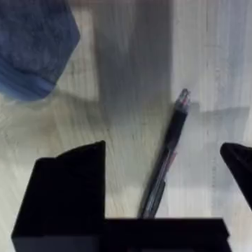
Estimate the camera's range to the spot at pixel (92, 169).
Options: 0.313 m | 0.147 m
0.147 m
Let me know whether the spot at pixel (87, 18) is farther from the camera than 0.07 m.
Options: Yes | No
Yes
Where along the depth axis is the dark-barrelled pen at (166, 154), counting from the camera?
Options: 0.160 m | 0.233 m
0.233 m
Give the depth of the spot at pixel (124, 66) relative to the camera.
Options: 0.394 m | 0.199 m | 0.280 m | 0.555 m
0.199 m
Please determine how far apart the spot at pixel (124, 66) and the dark-barrelled pen at (166, 154) are.
Options: 0.087 m | 0.061 m
0.087 m
